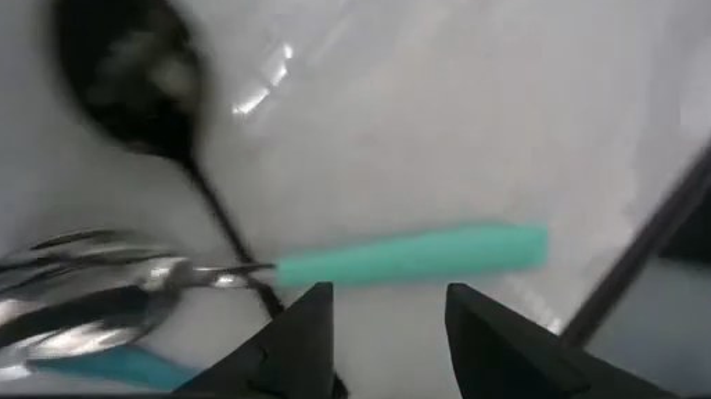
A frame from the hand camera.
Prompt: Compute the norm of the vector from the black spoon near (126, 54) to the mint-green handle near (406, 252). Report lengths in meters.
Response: ~0.115 m

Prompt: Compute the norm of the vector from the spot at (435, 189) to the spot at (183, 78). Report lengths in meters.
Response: ~0.099 m

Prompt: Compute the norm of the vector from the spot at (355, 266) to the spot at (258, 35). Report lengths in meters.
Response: ~0.087 m

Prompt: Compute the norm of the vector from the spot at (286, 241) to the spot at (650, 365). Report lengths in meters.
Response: ~0.232 m

